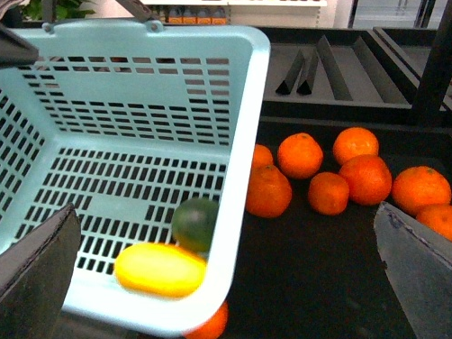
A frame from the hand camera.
> How far must I push the gripper forward so the fingertips line up with the dark green avocado near (195,222)?
A) 128 mm
B) 411 mm
C) 230 mm
D) 72 mm
C)
> Using the camera on my hand, how far up or down is the dark green avocado near (195,222) from where I point?
A) 226 mm down
B) 226 mm up
A)
